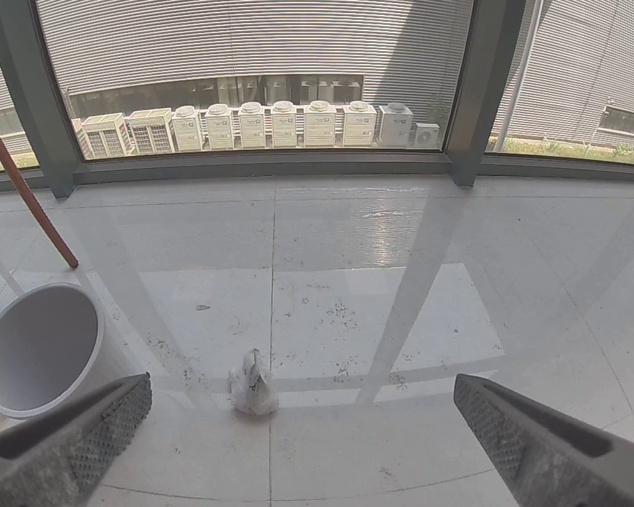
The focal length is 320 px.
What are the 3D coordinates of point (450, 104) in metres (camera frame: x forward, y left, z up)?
(1.044, -0.487, 0.526)

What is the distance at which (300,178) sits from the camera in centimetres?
109.6

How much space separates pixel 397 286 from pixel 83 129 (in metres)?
1.213

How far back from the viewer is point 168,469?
480 millimetres

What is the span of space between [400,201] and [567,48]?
2.888ft

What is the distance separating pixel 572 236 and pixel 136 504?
53.16 inches

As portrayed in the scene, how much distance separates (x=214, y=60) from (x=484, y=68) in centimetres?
84.4

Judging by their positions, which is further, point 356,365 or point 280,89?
point 280,89

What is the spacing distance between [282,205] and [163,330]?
511 mm

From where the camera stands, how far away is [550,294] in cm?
76.2

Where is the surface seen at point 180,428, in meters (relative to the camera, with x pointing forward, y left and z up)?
(0.533, 0.249, -0.328)

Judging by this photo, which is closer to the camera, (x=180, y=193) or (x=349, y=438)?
(x=349, y=438)

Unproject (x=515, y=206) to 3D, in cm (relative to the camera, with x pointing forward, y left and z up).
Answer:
(103.6, -70.6, 15.7)

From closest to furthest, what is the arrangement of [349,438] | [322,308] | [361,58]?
[349,438] < [322,308] < [361,58]

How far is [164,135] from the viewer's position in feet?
3.419

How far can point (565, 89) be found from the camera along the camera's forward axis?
98.5 cm

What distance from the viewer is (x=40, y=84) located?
751mm

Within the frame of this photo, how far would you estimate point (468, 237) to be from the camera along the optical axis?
36.05 inches

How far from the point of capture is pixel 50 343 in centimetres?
47.1

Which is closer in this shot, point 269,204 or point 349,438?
point 349,438

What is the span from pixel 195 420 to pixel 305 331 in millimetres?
287

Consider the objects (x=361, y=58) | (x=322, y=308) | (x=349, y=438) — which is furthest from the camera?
(x=361, y=58)

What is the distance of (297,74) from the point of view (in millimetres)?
941
